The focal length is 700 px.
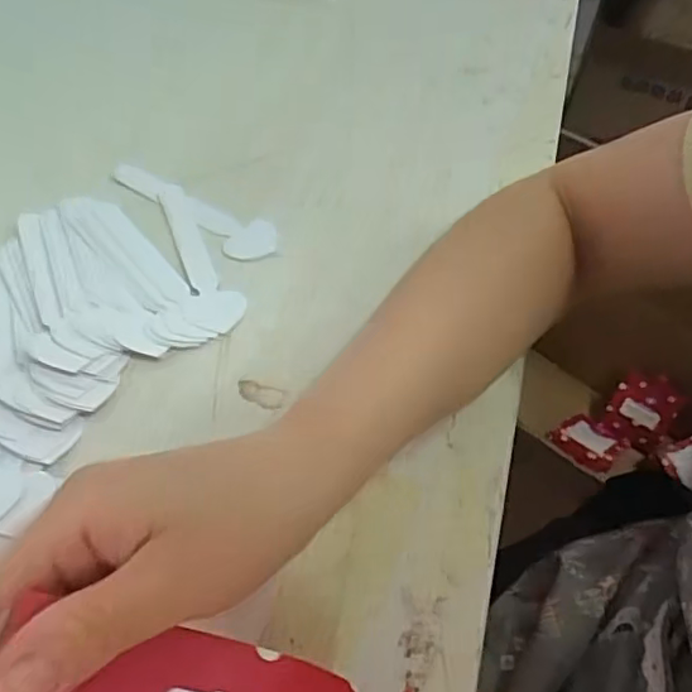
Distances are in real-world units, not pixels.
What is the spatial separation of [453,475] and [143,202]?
0.846 feet

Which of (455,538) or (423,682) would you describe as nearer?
(423,682)

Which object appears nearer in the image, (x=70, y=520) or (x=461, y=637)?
(x=70, y=520)

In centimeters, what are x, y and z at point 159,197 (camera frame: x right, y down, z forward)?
(-11.9, -9.5, 45.0)

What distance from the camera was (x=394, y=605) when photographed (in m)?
0.31

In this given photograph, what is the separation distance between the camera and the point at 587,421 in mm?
1171

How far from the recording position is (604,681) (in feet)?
1.25

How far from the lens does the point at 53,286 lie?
391mm

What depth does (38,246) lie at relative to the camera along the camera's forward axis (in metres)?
0.41

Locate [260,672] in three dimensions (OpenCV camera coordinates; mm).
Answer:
(-27, 103, 226)

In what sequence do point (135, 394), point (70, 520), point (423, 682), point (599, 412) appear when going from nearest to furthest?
point (70, 520), point (423, 682), point (135, 394), point (599, 412)

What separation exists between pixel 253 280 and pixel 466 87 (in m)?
0.25

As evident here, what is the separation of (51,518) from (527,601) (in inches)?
12.67

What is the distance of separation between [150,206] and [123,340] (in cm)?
10.9

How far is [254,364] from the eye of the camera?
37.8cm

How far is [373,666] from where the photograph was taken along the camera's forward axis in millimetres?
295

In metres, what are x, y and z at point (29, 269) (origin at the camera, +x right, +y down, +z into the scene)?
(-0.177, -0.043, 0.398)

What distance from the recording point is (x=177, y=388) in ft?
1.20

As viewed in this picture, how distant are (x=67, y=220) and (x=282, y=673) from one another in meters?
0.31

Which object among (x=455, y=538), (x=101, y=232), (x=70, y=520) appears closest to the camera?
(x=70, y=520)

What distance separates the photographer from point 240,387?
14.57 inches

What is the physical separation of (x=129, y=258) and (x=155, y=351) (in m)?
0.07

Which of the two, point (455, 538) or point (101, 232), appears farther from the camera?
point (101, 232)
